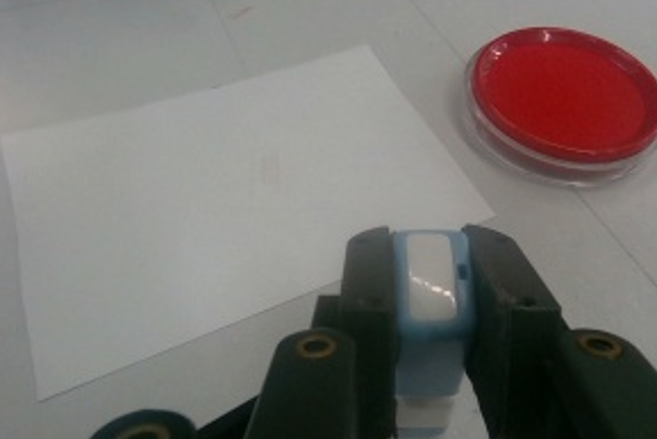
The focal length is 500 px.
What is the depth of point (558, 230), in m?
0.173
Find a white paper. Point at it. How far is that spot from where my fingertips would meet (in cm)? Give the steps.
Where the fingertips would meet: pixel (422, 269), depth ≈ 11.2 cm
White paper: pixel (194, 199), depth ≈ 17.2 cm
Forward = object depth − fingertip depth = 17.2 − 11.2 = 6.0 cm
Right of the fingertips ≈ -7.5 cm
Down from the fingertips ≈ -2.1 cm
Straight-line distance = √(forward² + right² + down²) = √(6.0² + (-7.5)² + (-2.1)²) = 9.8 cm
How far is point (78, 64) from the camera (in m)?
0.208
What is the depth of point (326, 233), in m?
0.167
